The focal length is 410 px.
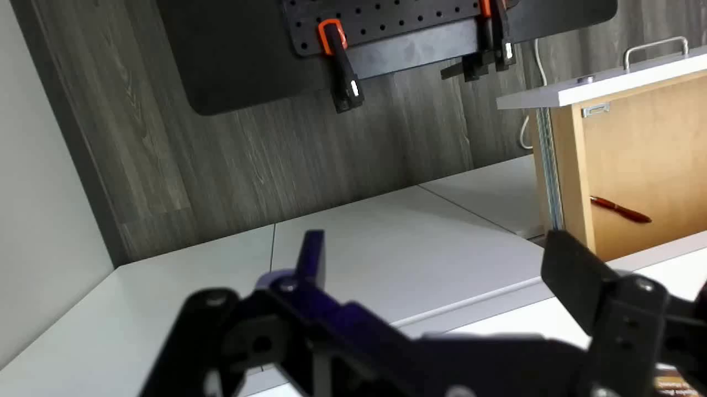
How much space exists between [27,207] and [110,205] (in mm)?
303

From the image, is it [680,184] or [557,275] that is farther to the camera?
[680,184]

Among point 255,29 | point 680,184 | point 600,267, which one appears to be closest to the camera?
point 600,267

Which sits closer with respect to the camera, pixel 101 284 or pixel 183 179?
pixel 101 284

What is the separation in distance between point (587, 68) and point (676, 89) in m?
0.738

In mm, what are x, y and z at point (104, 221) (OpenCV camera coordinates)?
(-694, 59, 1116)

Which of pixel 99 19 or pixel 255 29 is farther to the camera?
pixel 99 19

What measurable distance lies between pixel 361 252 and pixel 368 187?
0.481m

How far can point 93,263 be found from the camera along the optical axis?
3.340ft

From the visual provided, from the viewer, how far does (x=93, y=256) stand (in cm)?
102.9

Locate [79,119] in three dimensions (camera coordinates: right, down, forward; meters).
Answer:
(-0.738, -0.215, 1.081)

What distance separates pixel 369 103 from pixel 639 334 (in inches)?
45.67

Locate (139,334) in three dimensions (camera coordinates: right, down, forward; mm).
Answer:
(-353, 220, 658)

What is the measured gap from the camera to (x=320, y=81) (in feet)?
1.697

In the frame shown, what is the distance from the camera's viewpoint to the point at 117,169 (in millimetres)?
1120

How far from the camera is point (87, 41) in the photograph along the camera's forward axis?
1.054 m

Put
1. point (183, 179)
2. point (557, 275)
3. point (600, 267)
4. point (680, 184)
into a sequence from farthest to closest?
point (183, 179)
point (680, 184)
point (557, 275)
point (600, 267)

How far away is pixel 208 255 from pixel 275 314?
994 mm

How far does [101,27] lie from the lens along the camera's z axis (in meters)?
1.056

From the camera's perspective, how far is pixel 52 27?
1033 mm

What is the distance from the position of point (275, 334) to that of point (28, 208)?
962 mm

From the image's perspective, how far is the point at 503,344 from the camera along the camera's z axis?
0.094 metres

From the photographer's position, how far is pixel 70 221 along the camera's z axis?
3.185ft
